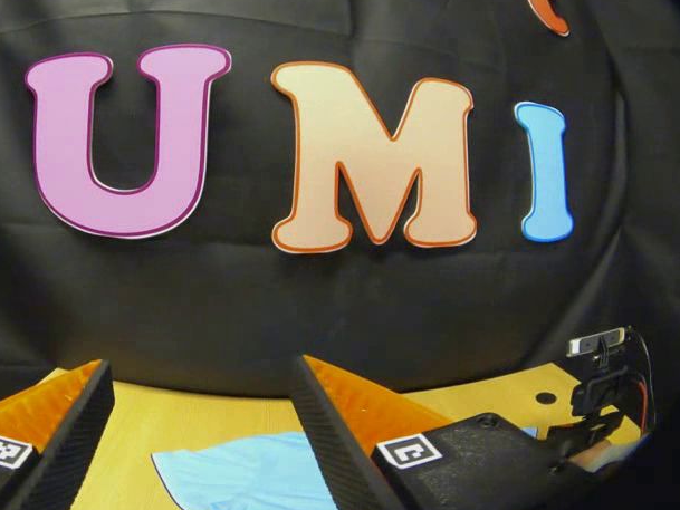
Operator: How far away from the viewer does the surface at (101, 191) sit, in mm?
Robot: 396
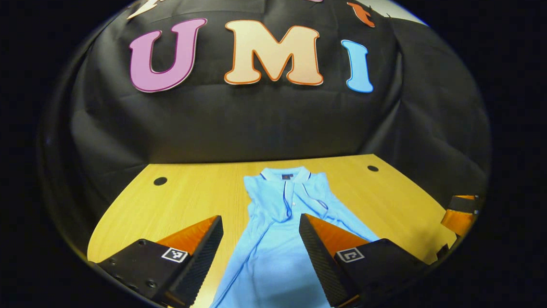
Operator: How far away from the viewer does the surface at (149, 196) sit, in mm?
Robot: 333
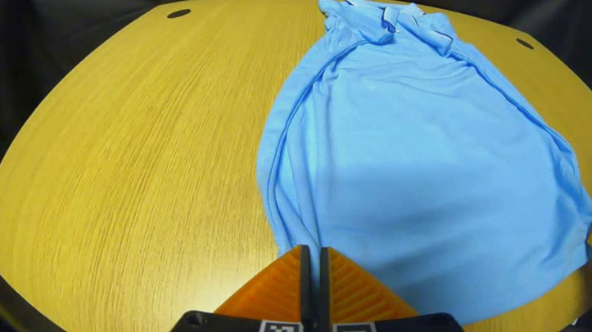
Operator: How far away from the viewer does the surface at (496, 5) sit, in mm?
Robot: 416
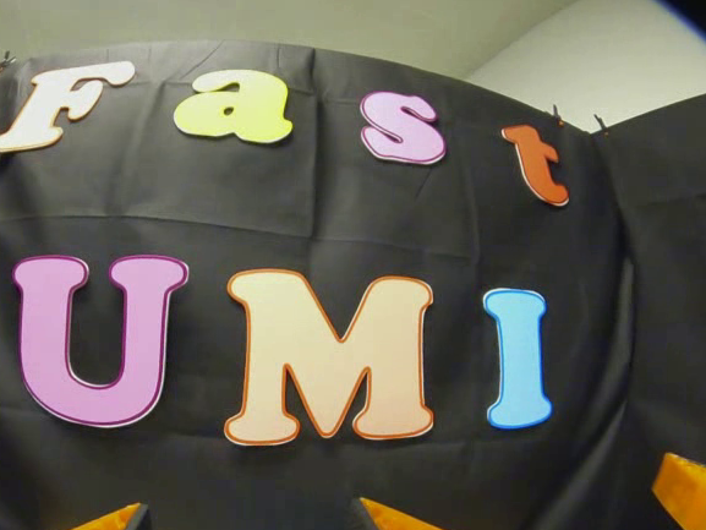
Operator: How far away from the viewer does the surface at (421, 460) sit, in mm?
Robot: 570
